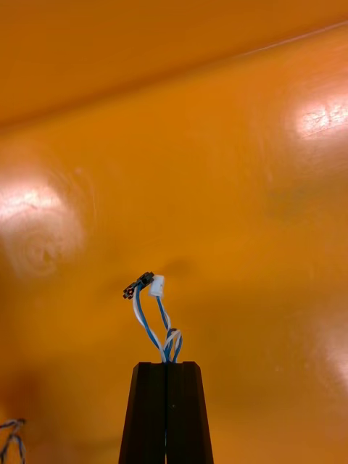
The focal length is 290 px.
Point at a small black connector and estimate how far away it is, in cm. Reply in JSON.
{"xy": [145, 279], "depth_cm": 13.1}
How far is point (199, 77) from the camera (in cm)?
12.0
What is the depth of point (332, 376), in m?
0.14
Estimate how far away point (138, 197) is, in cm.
12.8
